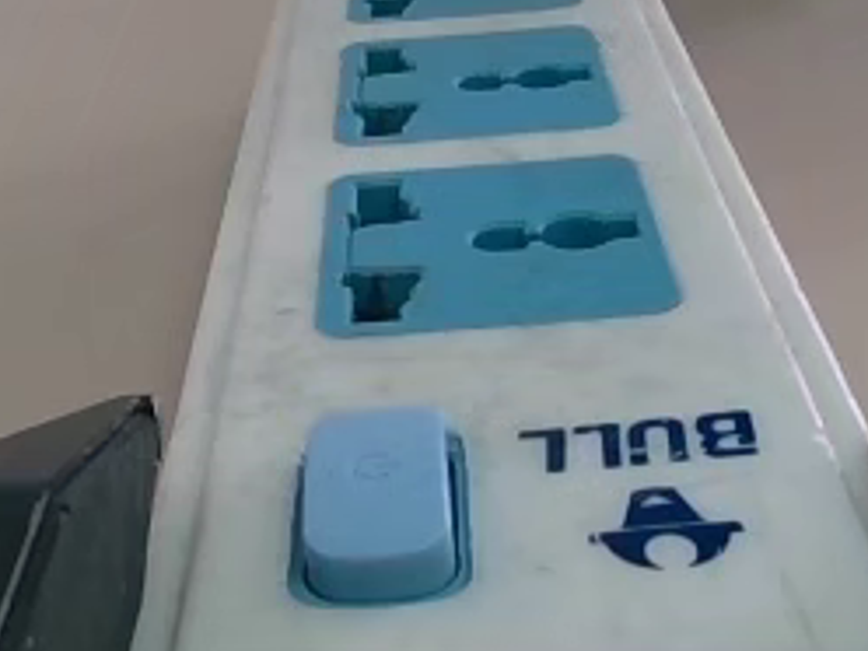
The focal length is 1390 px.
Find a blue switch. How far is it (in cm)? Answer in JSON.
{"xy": [376, 505], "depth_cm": 9.8}
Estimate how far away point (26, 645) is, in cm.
7.1
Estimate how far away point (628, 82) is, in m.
0.174
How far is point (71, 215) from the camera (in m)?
0.225
